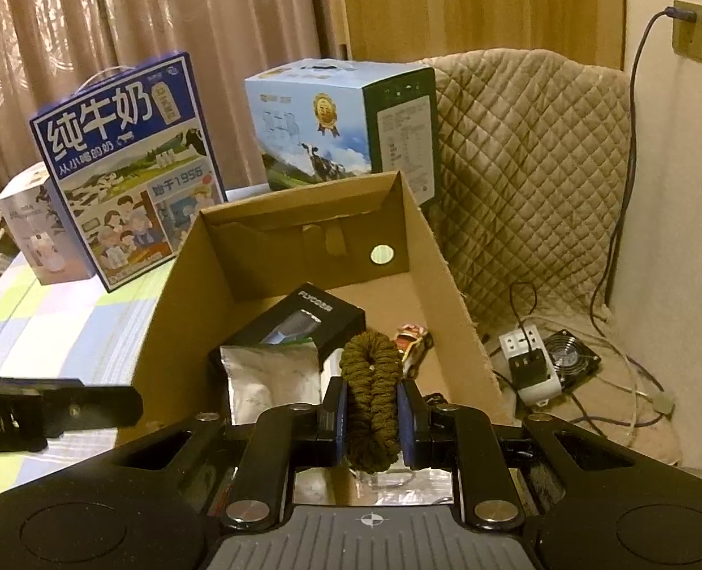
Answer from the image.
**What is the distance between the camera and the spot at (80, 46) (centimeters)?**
122.0 centimeters, roughly.

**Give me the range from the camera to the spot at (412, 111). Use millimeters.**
Looks like 494 millimeters.

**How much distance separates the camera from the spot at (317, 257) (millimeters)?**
Maybe 463 millimeters.

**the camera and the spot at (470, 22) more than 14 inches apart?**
yes

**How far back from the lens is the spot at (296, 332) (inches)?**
I'd say 14.9 inches.

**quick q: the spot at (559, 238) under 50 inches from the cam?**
yes

